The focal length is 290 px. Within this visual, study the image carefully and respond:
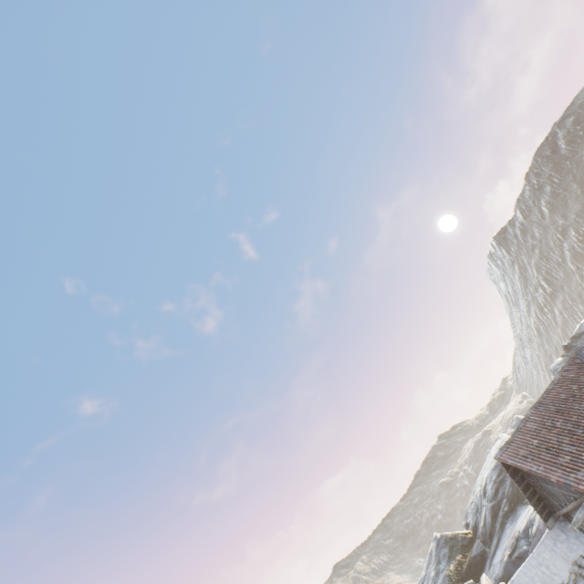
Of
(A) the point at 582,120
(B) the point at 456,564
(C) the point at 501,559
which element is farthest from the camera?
(A) the point at 582,120

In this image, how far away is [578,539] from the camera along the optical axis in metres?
13.9

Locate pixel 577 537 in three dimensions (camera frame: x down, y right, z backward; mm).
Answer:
(11758, 13634, -13961)

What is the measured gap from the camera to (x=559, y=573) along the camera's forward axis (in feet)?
44.4

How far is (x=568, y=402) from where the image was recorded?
14.3 metres

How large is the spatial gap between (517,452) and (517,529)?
13.3 metres

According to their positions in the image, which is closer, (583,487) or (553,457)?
(583,487)

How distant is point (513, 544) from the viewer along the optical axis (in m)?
20.5

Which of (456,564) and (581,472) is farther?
(456,564)

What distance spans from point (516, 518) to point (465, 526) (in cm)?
1059

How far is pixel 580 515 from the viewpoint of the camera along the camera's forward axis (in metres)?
11.7

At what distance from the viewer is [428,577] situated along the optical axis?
27.0 m

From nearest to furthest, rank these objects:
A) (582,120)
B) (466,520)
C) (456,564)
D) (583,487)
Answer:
1. (583,487)
2. (456,564)
3. (466,520)
4. (582,120)

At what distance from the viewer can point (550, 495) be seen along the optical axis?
44.7ft

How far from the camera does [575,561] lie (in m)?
13.6

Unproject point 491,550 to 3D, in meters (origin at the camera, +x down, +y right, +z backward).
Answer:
(21.35, 16.45, -24.09)

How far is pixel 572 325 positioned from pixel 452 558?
83.4 m

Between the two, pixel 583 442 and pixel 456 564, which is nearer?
pixel 583 442

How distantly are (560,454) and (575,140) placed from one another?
10534 cm

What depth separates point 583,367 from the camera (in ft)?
51.0

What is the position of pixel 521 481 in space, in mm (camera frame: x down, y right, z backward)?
(9291, 11261, -14328)

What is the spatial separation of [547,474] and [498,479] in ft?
64.4

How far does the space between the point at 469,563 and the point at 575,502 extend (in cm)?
1870
